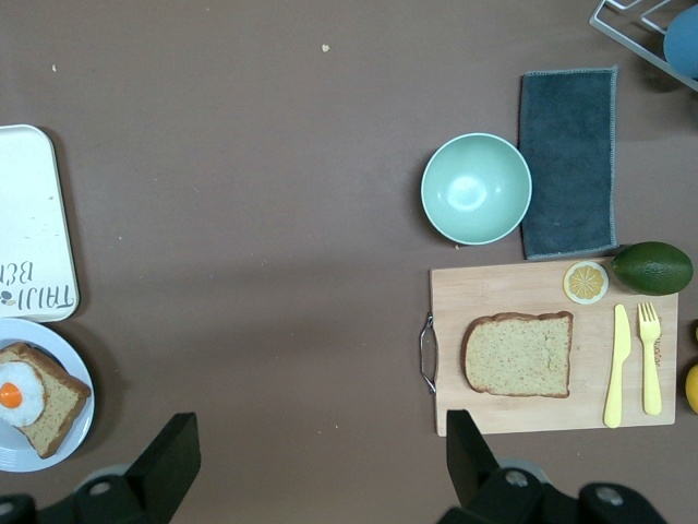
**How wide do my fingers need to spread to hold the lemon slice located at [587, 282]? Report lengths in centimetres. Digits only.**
5.9

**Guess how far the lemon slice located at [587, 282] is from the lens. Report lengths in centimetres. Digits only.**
55.7

